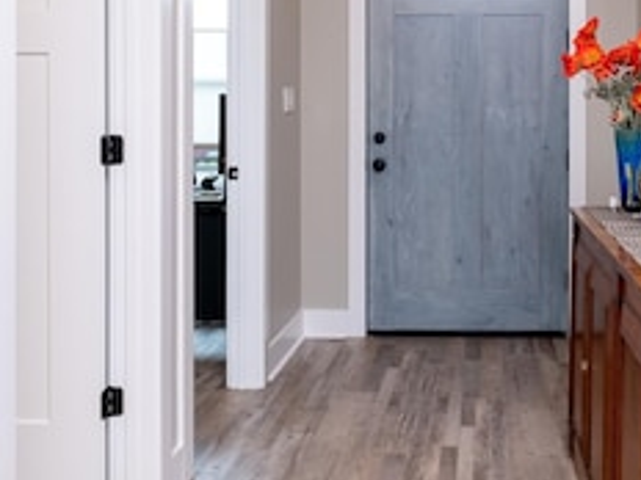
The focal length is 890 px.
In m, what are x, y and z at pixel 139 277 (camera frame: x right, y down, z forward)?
(-0.49, 0.09, 2.61)

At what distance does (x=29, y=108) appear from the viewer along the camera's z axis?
8.48ft

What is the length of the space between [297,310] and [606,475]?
8.44ft

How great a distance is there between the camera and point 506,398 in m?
3.62

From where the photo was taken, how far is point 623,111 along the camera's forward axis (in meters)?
2.55

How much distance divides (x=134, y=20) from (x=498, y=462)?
1.80 metres

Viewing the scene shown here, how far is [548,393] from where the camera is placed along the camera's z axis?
3653 millimetres

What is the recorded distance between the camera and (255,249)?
12.5 feet

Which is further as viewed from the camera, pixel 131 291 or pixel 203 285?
pixel 203 285

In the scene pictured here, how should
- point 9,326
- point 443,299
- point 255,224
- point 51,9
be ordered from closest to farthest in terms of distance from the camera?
point 9,326
point 51,9
point 255,224
point 443,299

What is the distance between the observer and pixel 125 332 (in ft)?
8.64

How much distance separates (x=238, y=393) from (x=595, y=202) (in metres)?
1.89

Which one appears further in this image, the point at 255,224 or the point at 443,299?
the point at 443,299

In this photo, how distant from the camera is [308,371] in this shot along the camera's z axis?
4095 millimetres

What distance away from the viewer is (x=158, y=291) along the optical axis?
2.64m

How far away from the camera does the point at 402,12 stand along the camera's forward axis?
14.3ft

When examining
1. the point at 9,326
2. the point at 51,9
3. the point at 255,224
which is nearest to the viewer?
the point at 9,326

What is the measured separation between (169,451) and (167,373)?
227mm

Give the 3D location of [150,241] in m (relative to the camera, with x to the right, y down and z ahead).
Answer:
(-0.46, -0.01, 2.60)

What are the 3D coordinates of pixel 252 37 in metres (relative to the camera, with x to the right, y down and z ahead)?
(-0.28, -0.85, 3.72)

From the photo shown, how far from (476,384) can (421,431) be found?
58 centimetres

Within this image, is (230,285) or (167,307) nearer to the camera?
(167,307)

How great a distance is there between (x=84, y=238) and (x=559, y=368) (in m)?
2.26
